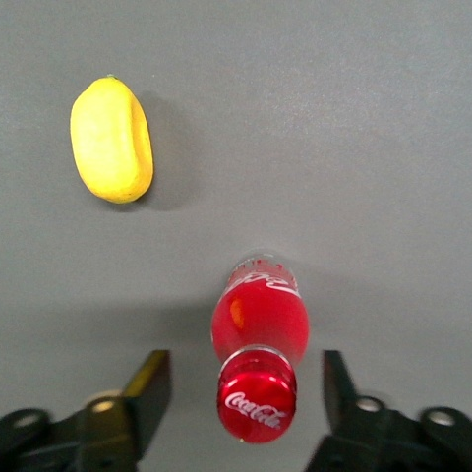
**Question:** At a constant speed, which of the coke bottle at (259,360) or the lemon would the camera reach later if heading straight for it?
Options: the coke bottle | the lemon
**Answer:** the lemon

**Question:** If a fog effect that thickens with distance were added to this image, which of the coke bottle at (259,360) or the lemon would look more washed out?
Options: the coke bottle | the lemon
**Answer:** the lemon

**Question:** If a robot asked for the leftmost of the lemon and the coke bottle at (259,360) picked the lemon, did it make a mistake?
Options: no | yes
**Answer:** no

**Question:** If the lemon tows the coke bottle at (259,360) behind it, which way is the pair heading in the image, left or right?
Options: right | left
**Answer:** left

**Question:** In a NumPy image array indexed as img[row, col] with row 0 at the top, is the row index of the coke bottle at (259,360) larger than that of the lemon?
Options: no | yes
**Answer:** yes

